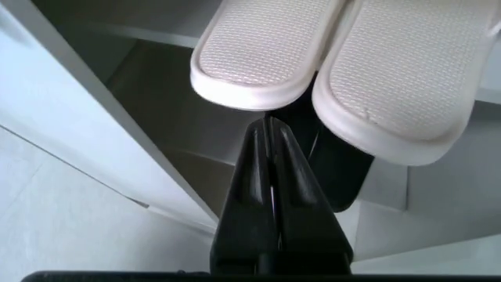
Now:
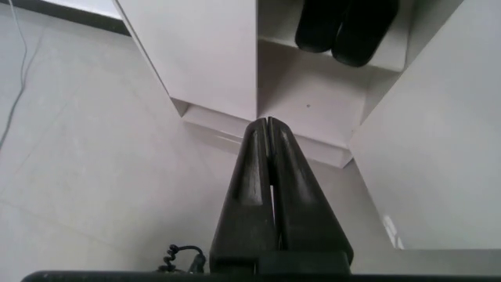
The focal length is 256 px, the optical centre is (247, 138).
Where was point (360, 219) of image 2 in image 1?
out of view
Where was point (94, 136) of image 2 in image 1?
[53, 219]
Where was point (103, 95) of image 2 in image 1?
[70, 167]
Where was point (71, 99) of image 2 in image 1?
[36, 172]
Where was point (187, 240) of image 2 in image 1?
out of view
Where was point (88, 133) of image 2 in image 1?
[47, 215]
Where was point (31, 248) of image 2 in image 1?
out of view
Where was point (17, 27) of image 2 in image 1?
out of view
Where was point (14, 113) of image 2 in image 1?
out of view
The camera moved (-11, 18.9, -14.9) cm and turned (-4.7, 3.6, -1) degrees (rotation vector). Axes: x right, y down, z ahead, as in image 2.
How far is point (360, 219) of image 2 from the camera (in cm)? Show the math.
In image 1: out of view, so can't triangulate
Depth: about 76.2 cm
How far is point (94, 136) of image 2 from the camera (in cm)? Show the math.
In image 1: (53, 219)
Lens distortion: small
Corrected for the turn = (53, 219) rotated by (4.7, -3.6, 1) degrees = (30, 196)
Parallax in x = 30 - 94 = -64 px
Pixels from centre = 30 - 247 = -217 px
Depth = (focal length * move right - pixels from centre * move ahead) / parallax = (256 * (-11) - (-217) * (-14.9)) / (-64) = (-2816 - 3233.3) / (-64) = -6049.3 / (-64) = 94.5 cm
